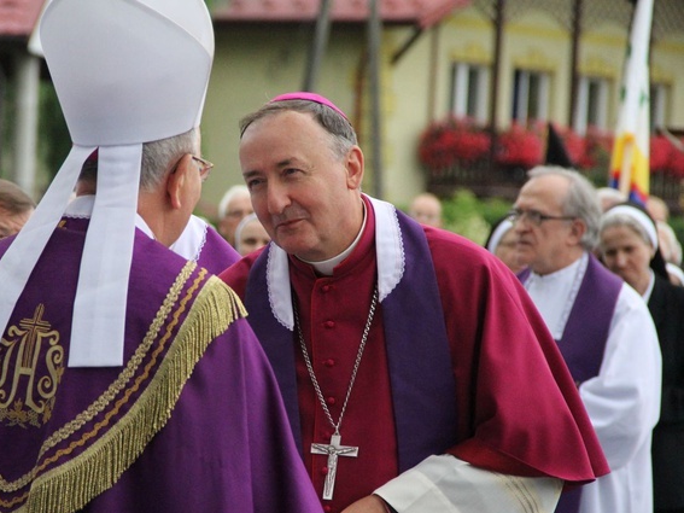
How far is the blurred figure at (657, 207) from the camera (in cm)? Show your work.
Edge pixels: (650, 195), (667, 222)
Real size ≈ 29.3 cm
Size in the image = √((667 - 650)² + (222 - 195)²) = 32 px
Focal length ≈ 1260 px
Depth = focal length · real size / size in the image = 1260 · 29.3 / 32 = 1153.7 cm
